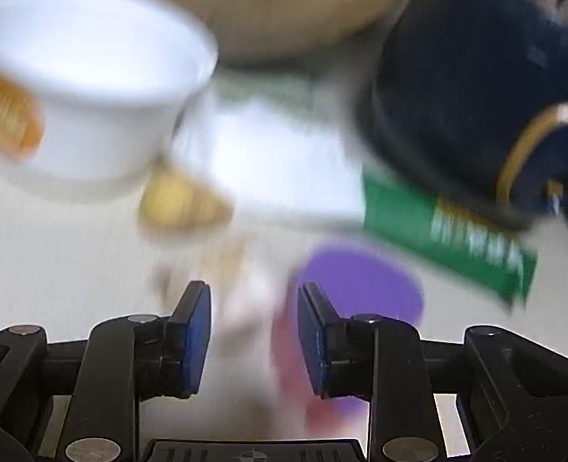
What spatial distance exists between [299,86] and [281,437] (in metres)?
0.348

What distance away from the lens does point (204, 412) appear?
221mm

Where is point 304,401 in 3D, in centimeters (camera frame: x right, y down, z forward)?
(1.0, 8.0, 24.4)

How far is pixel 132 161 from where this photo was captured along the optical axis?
11.12 inches

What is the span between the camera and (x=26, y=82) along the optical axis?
22.3 centimetres

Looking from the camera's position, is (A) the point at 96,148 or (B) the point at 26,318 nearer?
(B) the point at 26,318

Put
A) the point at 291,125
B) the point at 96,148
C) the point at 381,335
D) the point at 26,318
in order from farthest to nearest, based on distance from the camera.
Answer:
the point at 291,125 > the point at 96,148 > the point at 26,318 > the point at 381,335

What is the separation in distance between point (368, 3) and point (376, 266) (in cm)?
25.5

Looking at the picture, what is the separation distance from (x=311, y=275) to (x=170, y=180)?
0.286 feet

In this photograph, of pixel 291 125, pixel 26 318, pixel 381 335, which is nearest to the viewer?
pixel 381 335

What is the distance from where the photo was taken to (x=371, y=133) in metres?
0.499

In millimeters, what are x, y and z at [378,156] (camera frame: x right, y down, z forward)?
(83, -64, 466)

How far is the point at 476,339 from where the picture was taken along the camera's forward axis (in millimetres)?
94

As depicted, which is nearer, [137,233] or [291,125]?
[137,233]

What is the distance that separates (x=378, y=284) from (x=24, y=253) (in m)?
0.181

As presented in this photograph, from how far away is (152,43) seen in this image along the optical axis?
32.4cm

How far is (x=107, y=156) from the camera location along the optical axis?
0.267 m

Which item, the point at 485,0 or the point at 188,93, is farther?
the point at 485,0

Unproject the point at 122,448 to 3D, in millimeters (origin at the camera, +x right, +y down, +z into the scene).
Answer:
(-20, 29, 65)

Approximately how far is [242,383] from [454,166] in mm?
240

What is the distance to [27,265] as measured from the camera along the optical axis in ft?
0.784

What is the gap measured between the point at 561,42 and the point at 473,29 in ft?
0.214

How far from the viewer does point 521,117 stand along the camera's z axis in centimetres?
34.6
